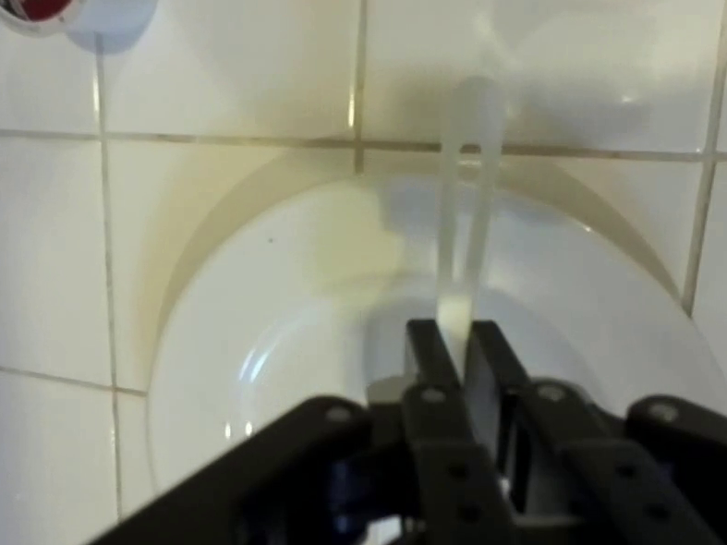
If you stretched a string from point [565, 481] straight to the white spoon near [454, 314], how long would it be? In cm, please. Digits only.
7.7
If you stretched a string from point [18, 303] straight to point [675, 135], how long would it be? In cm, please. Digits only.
27.9
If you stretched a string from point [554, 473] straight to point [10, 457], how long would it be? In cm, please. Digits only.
30.8
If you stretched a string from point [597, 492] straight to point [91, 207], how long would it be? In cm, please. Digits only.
25.1
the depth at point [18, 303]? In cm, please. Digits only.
30.9
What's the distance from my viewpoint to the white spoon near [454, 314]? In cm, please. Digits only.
17.8
